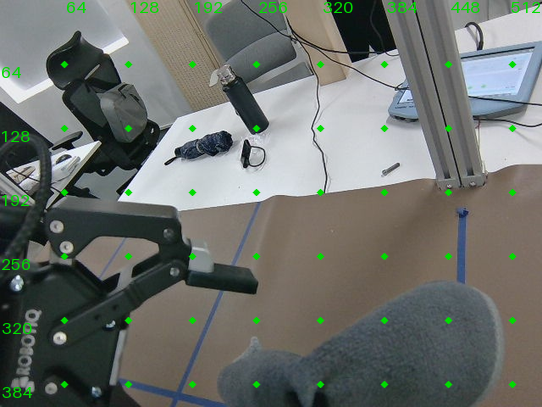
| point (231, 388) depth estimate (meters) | 0.195 |
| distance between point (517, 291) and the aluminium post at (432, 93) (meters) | 0.262 |
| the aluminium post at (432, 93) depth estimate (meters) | 0.497 |
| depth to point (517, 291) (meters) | 0.466 |
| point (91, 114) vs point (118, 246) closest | point (118, 246) |
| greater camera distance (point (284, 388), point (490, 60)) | point (490, 60) |
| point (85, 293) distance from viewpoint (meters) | 0.222 |
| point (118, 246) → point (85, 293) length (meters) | 0.848 |
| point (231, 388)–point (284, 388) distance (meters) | 0.037 |
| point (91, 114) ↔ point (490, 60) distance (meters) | 2.292 |
